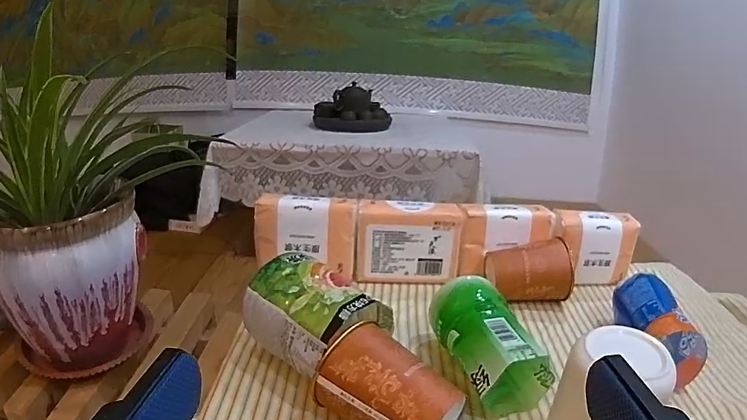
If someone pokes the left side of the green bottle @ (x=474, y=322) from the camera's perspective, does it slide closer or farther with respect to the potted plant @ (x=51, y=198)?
farther

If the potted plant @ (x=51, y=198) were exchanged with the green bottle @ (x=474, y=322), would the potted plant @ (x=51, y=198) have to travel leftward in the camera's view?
no

